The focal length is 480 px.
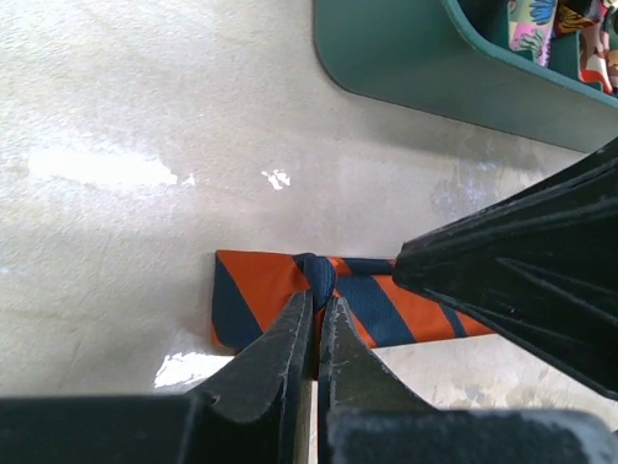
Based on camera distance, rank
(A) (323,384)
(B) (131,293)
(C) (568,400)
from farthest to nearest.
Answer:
(C) (568,400)
(B) (131,293)
(A) (323,384)

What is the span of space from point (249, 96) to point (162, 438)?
0.183 metres

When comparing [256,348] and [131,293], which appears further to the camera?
[131,293]

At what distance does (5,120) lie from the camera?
0.506ft

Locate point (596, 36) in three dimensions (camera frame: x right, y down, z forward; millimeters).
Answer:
(145, -99, 228)

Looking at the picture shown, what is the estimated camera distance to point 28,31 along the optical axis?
0.158 meters

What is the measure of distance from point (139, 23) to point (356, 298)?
0.456 feet

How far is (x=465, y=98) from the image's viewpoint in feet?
0.711

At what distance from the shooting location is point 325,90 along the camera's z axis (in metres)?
0.223

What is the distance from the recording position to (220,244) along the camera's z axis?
192 millimetres

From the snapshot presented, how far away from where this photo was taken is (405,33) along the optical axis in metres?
0.167

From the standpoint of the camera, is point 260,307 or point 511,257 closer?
point 511,257

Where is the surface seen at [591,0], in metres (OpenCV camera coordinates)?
(0.134, -0.110, 0.213)

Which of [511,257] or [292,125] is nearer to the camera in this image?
[511,257]

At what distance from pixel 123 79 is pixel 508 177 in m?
0.235

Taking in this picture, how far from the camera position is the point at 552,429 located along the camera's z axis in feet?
0.105

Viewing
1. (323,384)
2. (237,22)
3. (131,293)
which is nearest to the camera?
(323,384)

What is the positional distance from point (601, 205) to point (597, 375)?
0.052 metres

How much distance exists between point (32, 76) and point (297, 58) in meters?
0.104

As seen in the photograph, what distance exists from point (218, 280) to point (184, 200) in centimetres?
3.3

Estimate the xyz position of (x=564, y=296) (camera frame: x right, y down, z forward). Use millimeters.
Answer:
(74, 19, 133)

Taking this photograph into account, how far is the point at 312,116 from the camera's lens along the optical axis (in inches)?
8.59

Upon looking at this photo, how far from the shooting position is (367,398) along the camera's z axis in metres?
0.074
